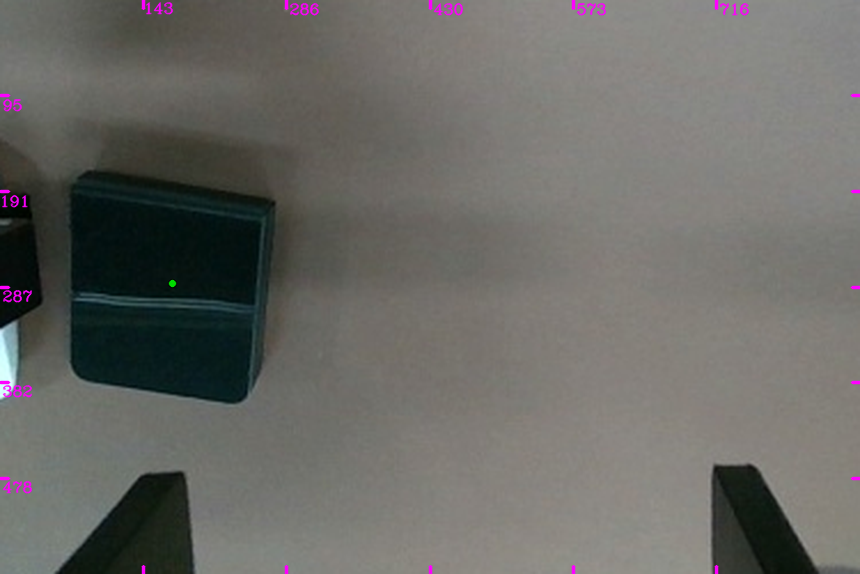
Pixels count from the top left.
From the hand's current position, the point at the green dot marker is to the left.
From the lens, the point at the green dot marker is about 32.8 centimeters away.
